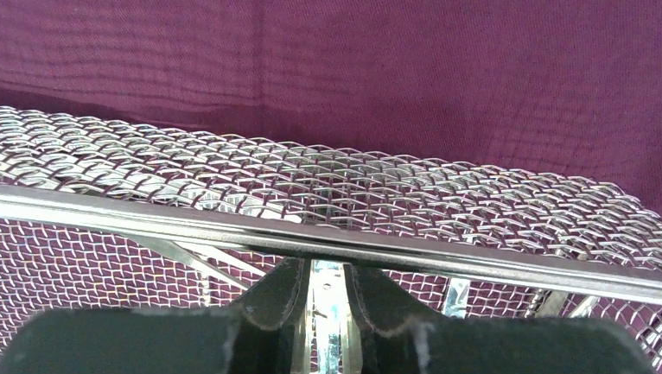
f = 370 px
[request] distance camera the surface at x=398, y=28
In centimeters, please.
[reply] 11.8 cm
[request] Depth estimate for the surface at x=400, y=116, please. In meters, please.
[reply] 0.131 m
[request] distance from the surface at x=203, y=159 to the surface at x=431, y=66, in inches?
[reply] 3.1 in
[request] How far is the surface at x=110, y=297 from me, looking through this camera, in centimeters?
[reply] 18.0 cm
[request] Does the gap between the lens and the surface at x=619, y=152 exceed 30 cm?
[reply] no
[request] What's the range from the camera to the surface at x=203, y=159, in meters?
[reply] 0.110 m
